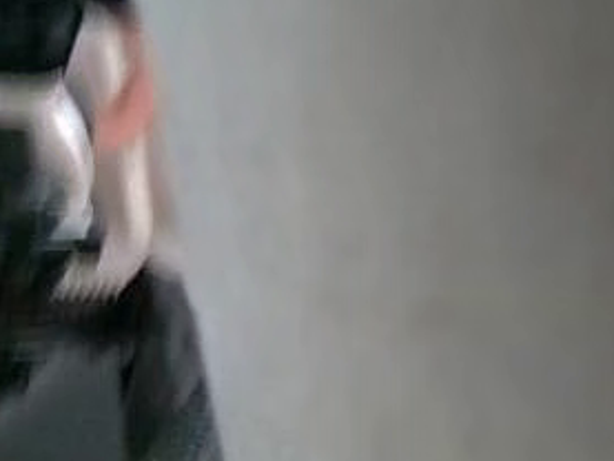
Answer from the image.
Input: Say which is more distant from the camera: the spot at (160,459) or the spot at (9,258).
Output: The spot at (9,258).
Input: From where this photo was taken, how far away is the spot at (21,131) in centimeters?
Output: 17.3 centimetres.
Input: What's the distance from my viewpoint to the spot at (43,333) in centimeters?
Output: 19.6 centimetres.
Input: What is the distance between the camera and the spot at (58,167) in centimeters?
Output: 17.5 centimetres.
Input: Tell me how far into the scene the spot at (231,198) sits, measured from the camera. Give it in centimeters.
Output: 5.5 centimetres.
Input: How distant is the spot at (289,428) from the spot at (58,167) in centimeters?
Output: 12.5 centimetres.
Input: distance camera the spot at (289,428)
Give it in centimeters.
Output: 6.0 centimetres.
